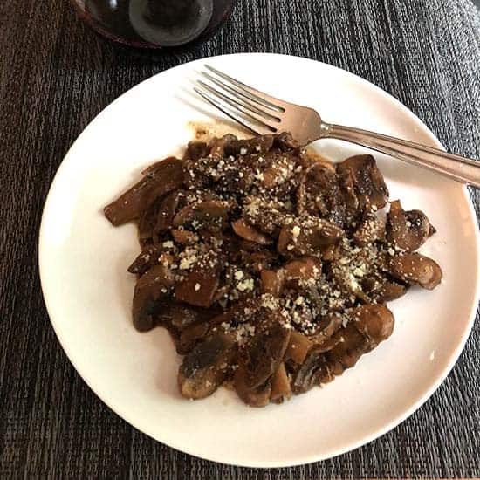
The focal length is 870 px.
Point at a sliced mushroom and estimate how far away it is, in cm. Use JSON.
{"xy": [146, 190], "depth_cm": 43.4}
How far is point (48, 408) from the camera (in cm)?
42.4
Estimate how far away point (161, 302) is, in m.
0.405
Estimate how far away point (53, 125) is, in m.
0.501
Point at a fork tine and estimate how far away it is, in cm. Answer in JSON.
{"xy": [237, 106], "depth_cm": 46.4}
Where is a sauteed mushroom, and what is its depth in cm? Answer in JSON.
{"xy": [270, 264], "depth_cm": 41.2}
